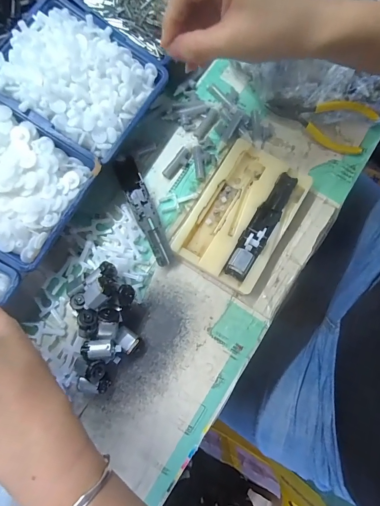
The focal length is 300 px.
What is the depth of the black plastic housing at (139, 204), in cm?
31.5
